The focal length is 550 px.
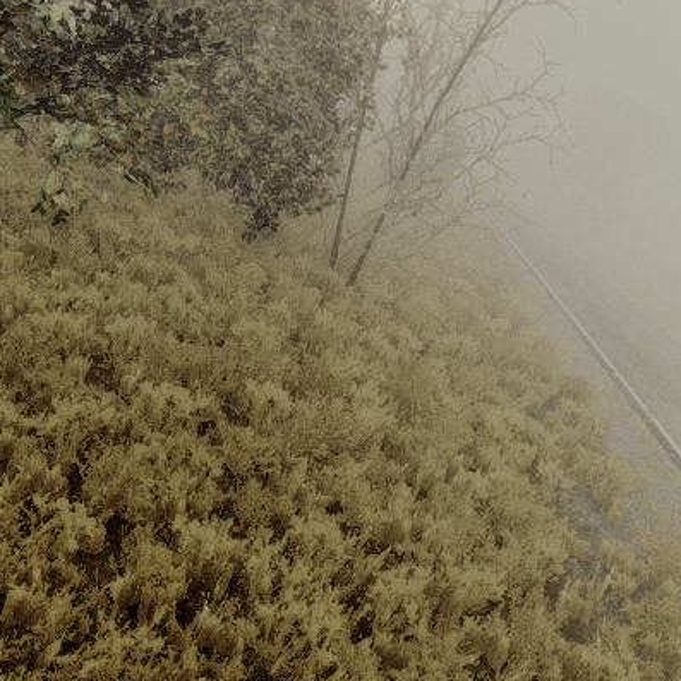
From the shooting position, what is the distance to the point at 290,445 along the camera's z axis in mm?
5996

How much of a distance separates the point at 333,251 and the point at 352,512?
5962mm

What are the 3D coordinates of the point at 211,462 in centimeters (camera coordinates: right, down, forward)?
(-118, 113, 562)

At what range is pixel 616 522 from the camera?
7.27 metres

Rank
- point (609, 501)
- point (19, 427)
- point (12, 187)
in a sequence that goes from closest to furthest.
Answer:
point (19, 427) < point (609, 501) < point (12, 187)

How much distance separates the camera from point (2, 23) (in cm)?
437

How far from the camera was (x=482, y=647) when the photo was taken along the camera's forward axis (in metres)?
4.94

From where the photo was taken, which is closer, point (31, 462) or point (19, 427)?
point (31, 462)

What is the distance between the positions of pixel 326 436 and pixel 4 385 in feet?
9.31

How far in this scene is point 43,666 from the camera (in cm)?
357

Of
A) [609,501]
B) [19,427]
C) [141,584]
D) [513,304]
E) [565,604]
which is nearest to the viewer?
[141,584]

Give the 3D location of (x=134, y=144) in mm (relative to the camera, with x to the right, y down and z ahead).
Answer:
(-2143, -2099, 5957)

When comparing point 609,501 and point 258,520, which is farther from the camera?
point 609,501

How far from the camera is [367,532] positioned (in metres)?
5.24

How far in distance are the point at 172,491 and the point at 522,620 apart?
329 centimetres

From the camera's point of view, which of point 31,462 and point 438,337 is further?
point 438,337

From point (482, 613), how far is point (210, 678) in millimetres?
2678

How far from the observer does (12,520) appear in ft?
13.8

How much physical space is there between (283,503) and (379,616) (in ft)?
4.37

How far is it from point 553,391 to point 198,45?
777cm

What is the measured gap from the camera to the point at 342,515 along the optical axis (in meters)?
5.30

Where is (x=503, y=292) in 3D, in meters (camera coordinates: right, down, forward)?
(4.90, -1.46, 15.81)
